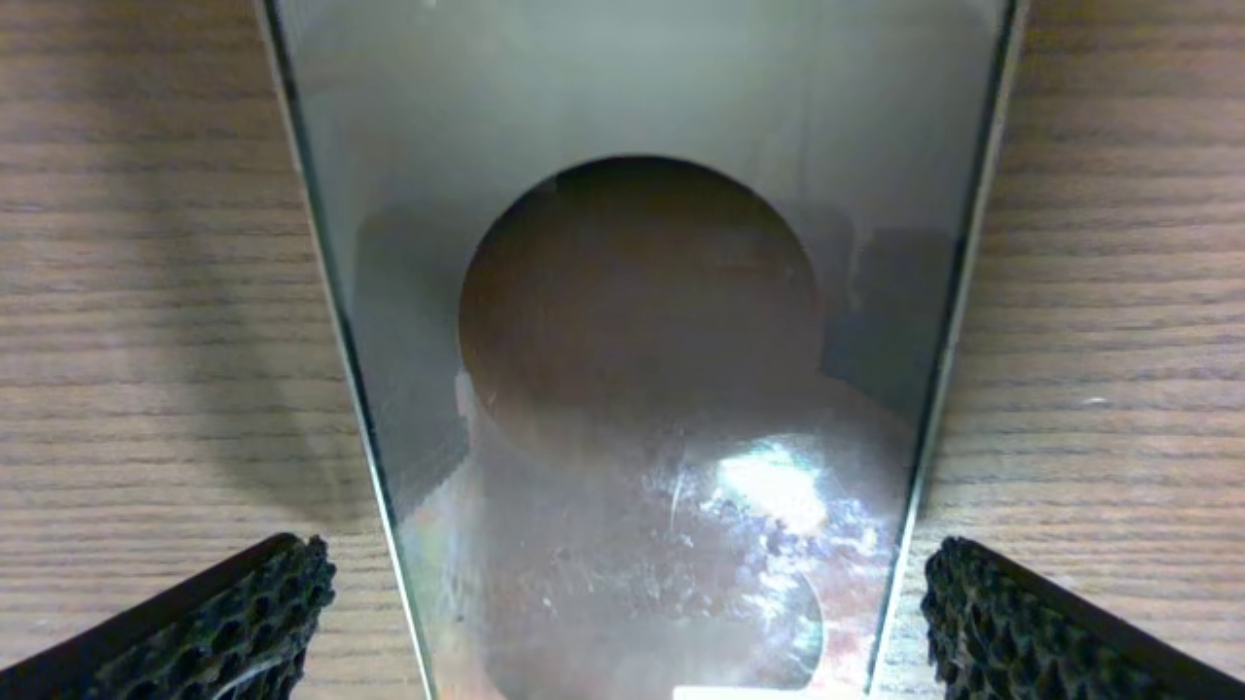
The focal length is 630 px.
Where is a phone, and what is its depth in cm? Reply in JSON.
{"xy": [646, 191], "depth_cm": 7.9}
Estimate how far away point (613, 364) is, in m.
0.090
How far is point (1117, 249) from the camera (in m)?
0.082
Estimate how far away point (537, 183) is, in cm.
7.9
